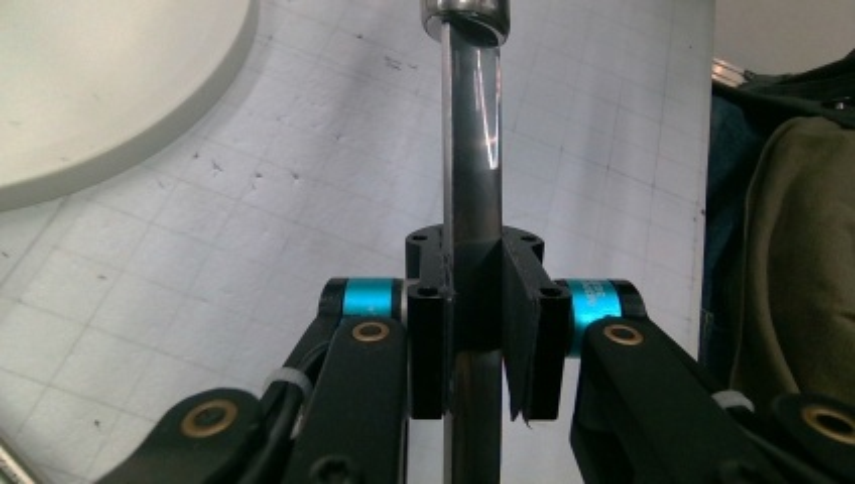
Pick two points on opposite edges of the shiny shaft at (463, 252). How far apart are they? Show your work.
True size ≈ 1.2 cm
Edge pixels: (444, 253), (498, 252)
Size in pixels = √((498 - 444)² + (253 - 252)²) = 54 px
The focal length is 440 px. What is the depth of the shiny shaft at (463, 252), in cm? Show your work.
Distance from the camera = focal length · true size / size in pixels = 440 · 1.2 / 54 = 9.8 cm
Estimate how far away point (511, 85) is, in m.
0.212
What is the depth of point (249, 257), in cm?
16.0
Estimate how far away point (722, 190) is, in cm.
28.3
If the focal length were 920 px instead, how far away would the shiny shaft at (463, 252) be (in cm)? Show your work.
Distance from the camera = focal length · true size / size in pixels = 920 · 1.2 / 54 = 20.4 cm
